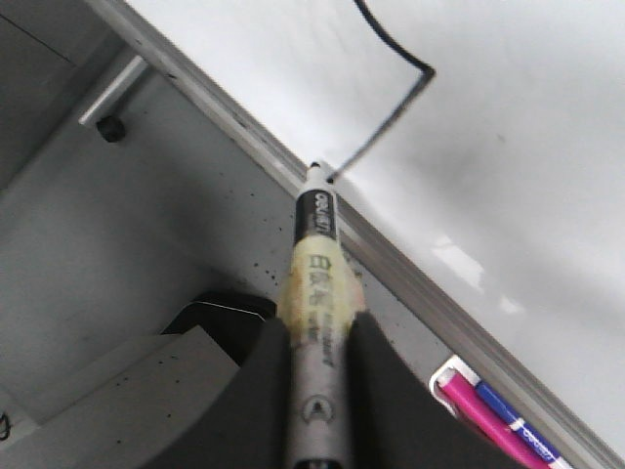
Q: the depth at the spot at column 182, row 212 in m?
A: 1.155 meters
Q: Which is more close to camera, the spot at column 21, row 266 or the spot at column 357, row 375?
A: The spot at column 357, row 375
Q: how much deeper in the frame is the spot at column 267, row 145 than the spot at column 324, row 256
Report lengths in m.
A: 0.084 meters
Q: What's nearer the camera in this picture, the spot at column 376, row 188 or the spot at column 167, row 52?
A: The spot at column 376, row 188
